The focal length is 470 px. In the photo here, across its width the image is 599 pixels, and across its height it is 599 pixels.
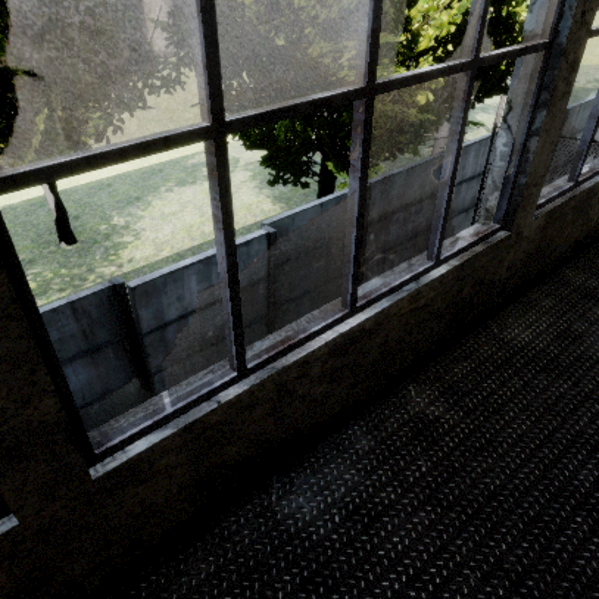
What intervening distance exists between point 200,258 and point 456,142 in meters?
5.18

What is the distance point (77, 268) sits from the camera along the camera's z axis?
15.7m

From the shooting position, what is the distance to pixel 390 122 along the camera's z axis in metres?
11.6

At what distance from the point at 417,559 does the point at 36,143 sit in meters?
15.4

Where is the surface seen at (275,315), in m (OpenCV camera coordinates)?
(-0.54, 0.37, 9.96)

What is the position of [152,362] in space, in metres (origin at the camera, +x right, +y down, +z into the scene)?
(-2.57, 1.10, 7.84)

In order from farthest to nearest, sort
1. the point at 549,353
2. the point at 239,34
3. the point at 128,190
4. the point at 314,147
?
the point at 128,190 > the point at 314,147 > the point at 239,34 > the point at 549,353

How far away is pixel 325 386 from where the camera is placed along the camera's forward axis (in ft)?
10.3

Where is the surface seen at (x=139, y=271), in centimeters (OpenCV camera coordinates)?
(-542, -92, 1542)

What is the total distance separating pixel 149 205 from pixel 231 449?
19831 mm

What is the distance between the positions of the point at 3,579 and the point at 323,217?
28.6ft

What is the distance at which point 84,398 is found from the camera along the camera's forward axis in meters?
7.26

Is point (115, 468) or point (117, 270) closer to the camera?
point (115, 468)

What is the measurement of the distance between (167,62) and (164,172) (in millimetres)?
10396

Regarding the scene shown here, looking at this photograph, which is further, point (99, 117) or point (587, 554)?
point (99, 117)

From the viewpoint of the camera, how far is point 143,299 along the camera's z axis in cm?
718

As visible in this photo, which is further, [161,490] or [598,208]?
[598,208]

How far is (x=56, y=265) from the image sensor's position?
15.9 meters

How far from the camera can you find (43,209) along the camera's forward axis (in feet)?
68.0

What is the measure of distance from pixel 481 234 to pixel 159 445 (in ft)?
10.1

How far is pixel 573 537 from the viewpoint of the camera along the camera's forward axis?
283 centimetres

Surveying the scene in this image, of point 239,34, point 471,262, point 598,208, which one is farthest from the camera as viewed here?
point 239,34

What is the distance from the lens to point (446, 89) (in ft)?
37.8
